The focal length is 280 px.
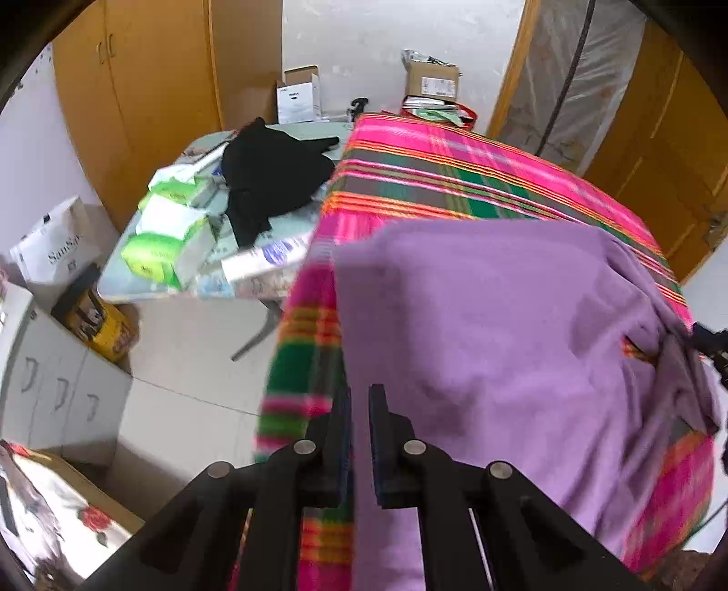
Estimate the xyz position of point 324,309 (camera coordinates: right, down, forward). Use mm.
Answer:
(-26, -7, 196)

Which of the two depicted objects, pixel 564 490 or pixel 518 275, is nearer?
pixel 564 490

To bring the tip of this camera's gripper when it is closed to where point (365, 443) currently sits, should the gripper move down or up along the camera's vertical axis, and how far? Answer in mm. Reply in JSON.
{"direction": "down", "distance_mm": 34}

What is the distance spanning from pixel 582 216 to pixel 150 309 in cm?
137.7

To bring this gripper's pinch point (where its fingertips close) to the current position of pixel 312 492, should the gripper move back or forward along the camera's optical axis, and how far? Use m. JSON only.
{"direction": "back", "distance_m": 0.065}

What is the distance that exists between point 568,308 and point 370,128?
1.213ft

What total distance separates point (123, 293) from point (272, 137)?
0.370 m

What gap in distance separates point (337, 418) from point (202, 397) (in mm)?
897

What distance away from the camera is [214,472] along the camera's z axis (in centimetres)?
6.4

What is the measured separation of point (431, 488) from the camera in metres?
0.060

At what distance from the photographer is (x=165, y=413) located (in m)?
0.743

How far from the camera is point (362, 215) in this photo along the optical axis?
247 mm

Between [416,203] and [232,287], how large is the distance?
251 millimetres

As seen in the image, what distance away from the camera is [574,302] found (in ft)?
0.697

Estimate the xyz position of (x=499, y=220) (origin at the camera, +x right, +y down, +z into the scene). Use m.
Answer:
(0.140, -0.101, 0.246)

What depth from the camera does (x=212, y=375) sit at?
0.833m

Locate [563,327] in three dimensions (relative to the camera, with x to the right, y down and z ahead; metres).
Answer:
(0.178, 0.007, 0.199)

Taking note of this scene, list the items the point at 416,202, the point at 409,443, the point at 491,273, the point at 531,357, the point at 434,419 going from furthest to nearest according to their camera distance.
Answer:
the point at 416,202 → the point at 491,273 → the point at 531,357 → the point at 434,419 → the point at 409,443

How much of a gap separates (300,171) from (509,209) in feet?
1.074

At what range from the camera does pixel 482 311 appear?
7.71 inches

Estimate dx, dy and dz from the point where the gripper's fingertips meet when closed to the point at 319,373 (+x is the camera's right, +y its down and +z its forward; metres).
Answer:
(-0.026, -0.001, 0.042)

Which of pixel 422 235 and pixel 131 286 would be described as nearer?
pixel 422 235

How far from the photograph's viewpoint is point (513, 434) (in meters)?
0.153

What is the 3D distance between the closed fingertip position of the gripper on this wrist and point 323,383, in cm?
4.6

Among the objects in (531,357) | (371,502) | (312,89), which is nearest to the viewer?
(371,502)

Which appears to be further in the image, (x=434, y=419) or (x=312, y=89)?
(x=312, y=89)

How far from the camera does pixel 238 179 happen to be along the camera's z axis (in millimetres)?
381
